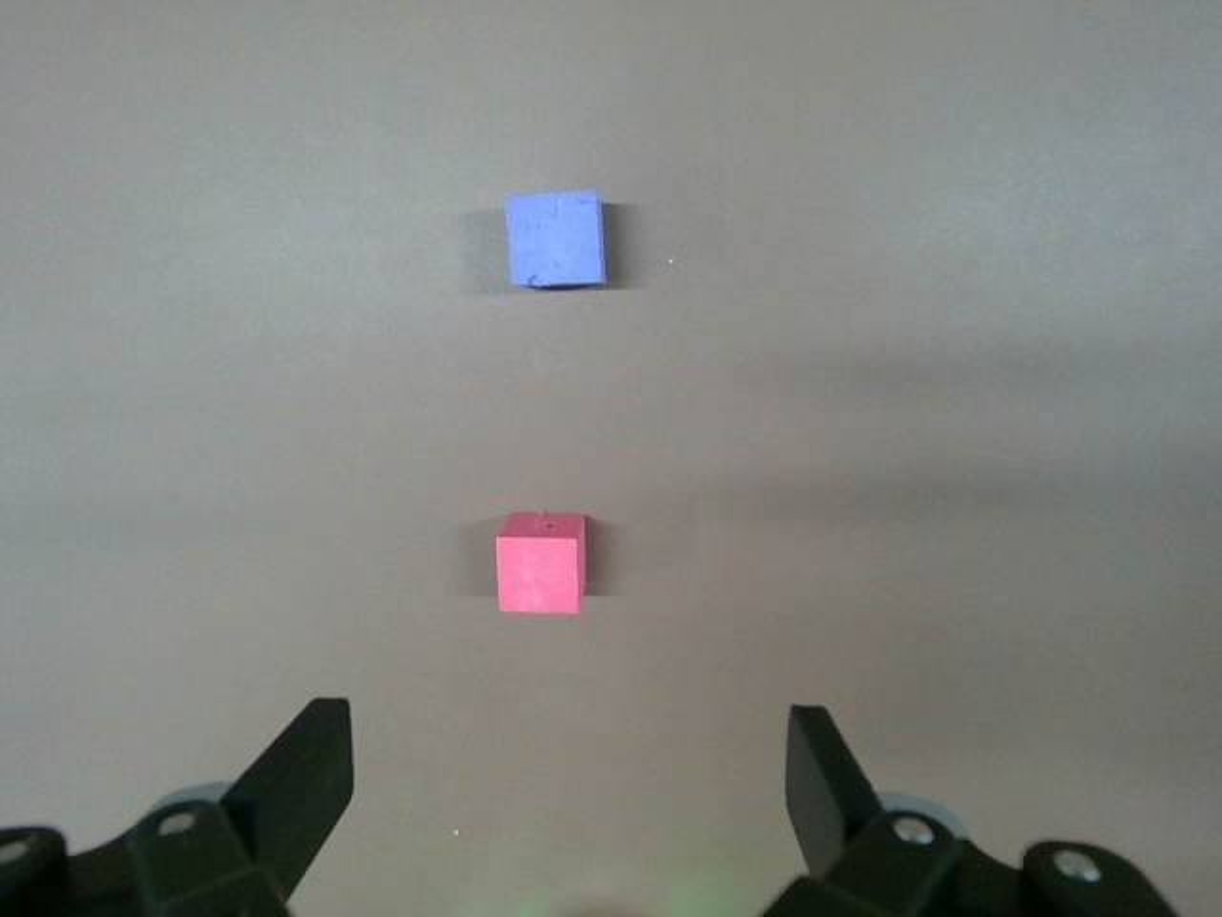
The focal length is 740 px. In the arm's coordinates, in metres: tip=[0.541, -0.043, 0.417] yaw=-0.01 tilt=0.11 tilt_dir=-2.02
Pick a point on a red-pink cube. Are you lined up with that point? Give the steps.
Red-pink cube: pixel (543, 566)
Where the gripper would land: (628, 446)
Error right in the picture: about -0.061 m
Error up in the picture: about -0.080 m
Picture right, in the arm's axes = (cos(yaw), sin(yaw)) = (cos(-0.01), sin(-0.01)) = (1.000, -0.010)
Picture up, in the arm's axes = (-sin(yaw), cos(yaw)) = (0.010, 1.000)
Move = error right * picture right + error up * picture up = -0.061 * (1.000, -0.010) + (-0.080) * (0.010, 1.000) = (-0.062, -0.079) m
Goal = tip + move = (0.541, -0.043) + (-0.062, -0.079) = (0.479, -0.122) m
Length of the move = sqrt((-0.062)^2 + (-0.079)^2) = 0.100 m
Lined up (within 0.02 m)? 0.100 >= 0.02, so no
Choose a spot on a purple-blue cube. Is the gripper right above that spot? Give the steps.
Purple-blue cube: pixel (558, 241)
Where the gripper would land: (628, 446)
Error right in the picture: about -0.042 m
Error up in the picture: about 0.148 m
Picture right, in the arm's axes = (cos(yaw), sin(yaw)) = (cos(-0.01), sin(-0.01)) = (1.000, -0.010)
Picture up, in the arm's axes = (-sin(yaw), cos(yaw)) = (0.010, 1.000)
Move = error right * picture right + error up * picture up = -0.042 * (1.000, -0.010) + 0.148 * (0.010, 1.000) = (-0.041, 0.148) m
Goal = tip + move = (0.541, -0.043) + (-0.041, 0.148) = (0.500, 0.105) m
Length of the move = sqrt((-0.041)^2 + 0.148^2) = 0.154 m
Lined up (within 0.02 m)? 0.154 >= 0.02, so no
